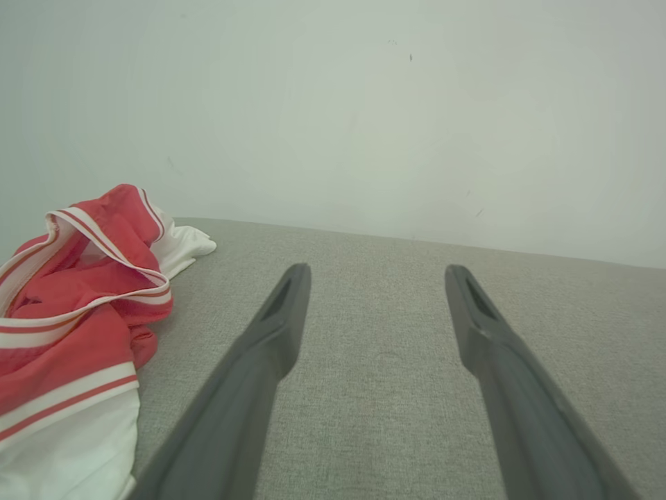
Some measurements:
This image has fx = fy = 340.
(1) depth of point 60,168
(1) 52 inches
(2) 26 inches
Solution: 2
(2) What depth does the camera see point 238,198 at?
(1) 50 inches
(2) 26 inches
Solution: 2
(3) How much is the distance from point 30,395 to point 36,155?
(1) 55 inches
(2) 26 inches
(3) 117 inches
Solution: 2
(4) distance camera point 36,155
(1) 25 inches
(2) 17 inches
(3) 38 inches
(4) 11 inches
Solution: 1
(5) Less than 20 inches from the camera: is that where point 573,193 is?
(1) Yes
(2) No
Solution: 2
